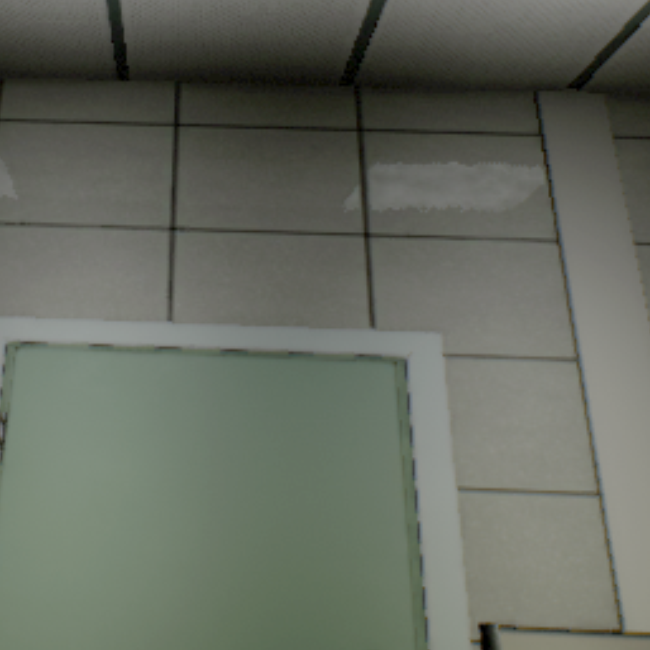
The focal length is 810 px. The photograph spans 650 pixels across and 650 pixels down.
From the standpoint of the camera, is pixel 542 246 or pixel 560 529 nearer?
pixel 560 529

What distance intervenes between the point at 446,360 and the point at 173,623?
1.41 m

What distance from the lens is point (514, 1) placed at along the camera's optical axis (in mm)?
3025

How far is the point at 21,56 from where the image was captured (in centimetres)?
317

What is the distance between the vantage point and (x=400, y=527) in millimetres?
3255

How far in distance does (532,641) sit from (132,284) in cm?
187

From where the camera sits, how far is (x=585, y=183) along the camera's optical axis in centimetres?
368

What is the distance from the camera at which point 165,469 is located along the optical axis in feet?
10.3

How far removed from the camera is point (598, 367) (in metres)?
3.51

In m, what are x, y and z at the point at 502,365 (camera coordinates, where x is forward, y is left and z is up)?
(3.48, -0.66, -0.12)

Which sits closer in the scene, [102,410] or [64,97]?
[102,410]

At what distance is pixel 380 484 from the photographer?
10.7 ft

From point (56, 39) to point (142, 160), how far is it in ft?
2.11

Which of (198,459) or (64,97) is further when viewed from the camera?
(64,97)

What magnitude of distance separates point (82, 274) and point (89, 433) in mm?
633

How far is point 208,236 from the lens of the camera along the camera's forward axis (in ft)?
11.1

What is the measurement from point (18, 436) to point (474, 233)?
202cm

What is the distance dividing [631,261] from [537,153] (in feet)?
1.87

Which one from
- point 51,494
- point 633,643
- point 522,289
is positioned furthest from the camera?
point 522,289

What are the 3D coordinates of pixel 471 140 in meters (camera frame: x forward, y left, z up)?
(3.67, -0.63, 0.83)

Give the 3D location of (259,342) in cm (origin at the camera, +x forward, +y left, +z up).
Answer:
(329, 28, -5)

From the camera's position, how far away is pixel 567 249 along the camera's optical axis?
3.60 metres

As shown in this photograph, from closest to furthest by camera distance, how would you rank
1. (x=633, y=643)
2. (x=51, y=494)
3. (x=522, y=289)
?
1. (x=51, y=494)
2. (x=633, y=643)
3. (x=522, y=289)
